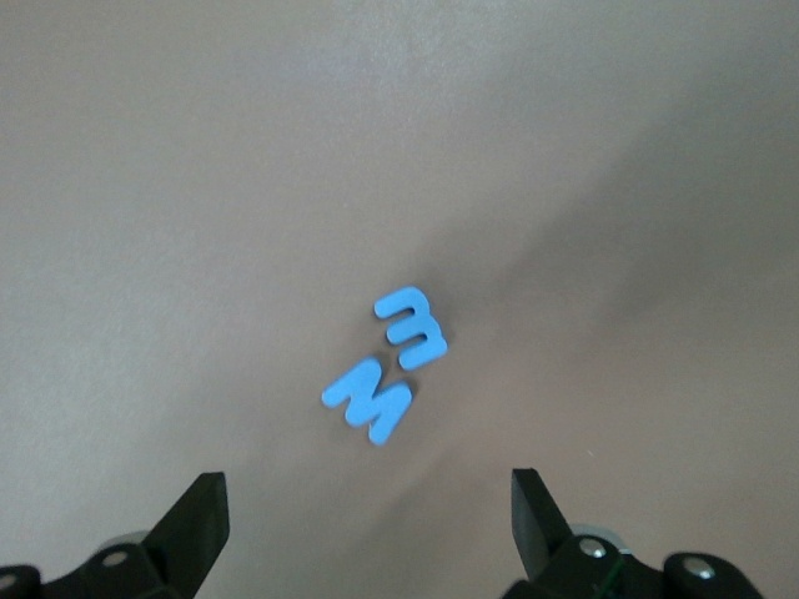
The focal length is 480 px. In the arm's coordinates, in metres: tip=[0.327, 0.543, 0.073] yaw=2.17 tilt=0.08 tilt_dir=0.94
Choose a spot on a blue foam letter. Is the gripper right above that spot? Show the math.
Blue foam letter: pixel (381, 408)
Spot straight below the gripper: (374, 399)
Error right in the picture ~ 0.003 m
Error up in the picture ~ -0.004 m
Picture right, in the arm's axes = (cos(yaw), sin(yaw)) = (cos(2.17), sin(2.17)) = (-0.564, 0.826)
Picture up, in the arm's axes = (-sin(yaw), cos(yaw)) = (-0.826, -0.564)
Move = error right * picture right + error up * picture up = 0.003 * (-0.564, 0.826) + (-0.004) * (-0.826, -0.564) = (0.002, 0.005) m
New position = tip + move = (0.327, 0.543) + (0.002, 0.005) = (0.329, 0.548) m
Distance to move = sqrt(0.002**2 + 0.005**2) = 0.005 m
Lined up (within 0.02 m)? 0.005 < 0.02, so yes
